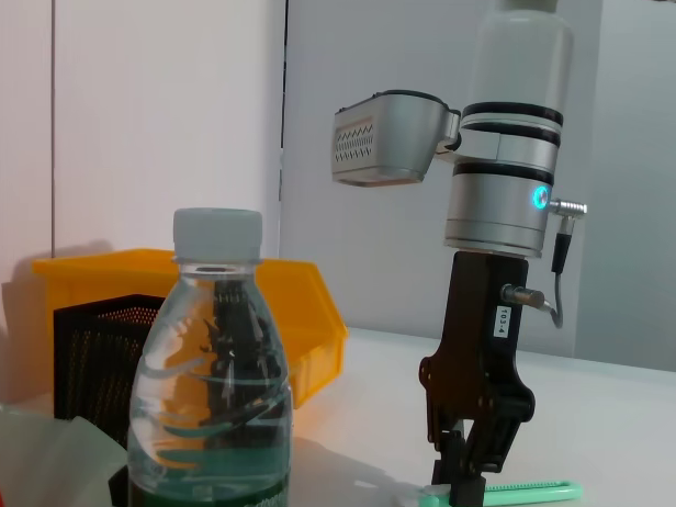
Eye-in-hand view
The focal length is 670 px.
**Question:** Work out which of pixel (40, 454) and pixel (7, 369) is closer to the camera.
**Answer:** pixel (40, 454)

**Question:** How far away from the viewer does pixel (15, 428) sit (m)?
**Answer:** 0.372

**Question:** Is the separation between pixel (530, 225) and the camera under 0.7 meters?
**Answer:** Yes.

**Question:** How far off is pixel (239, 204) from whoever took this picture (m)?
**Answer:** 0.863

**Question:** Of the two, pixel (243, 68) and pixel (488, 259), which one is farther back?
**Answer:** pixel (243, 68)

